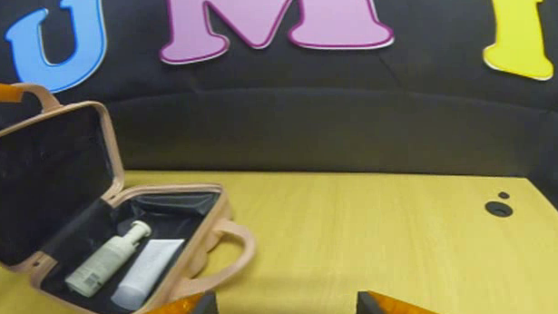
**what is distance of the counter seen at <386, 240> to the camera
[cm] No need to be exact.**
Looks like 36 cm.

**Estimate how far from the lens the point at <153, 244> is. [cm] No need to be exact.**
Close to 37 cm.

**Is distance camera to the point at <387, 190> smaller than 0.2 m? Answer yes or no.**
No

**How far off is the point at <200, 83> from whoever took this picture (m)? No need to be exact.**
Estimated at 0.47 m.

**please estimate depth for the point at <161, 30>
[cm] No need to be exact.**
40 cm.

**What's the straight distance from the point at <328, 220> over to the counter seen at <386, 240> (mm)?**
About 100 mm, straight-line.

